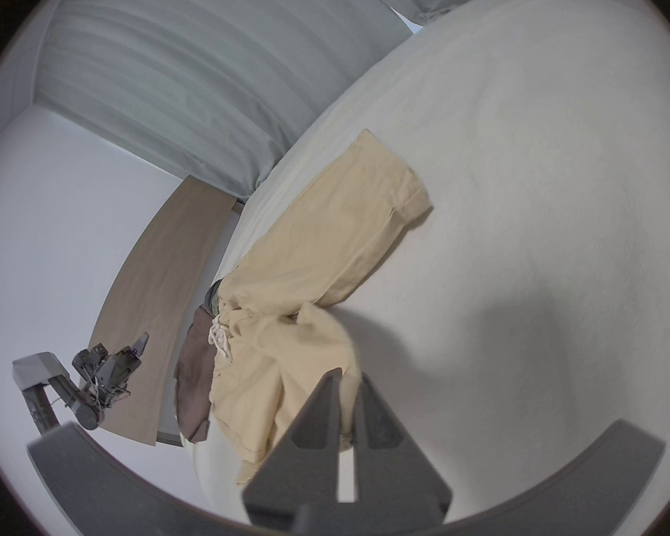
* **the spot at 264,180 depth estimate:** 1202 mm
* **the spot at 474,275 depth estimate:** 92 mm
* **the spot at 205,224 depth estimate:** 1091 mm
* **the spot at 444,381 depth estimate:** 83 mm
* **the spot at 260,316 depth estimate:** 242 mm
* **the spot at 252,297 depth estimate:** 243 mm
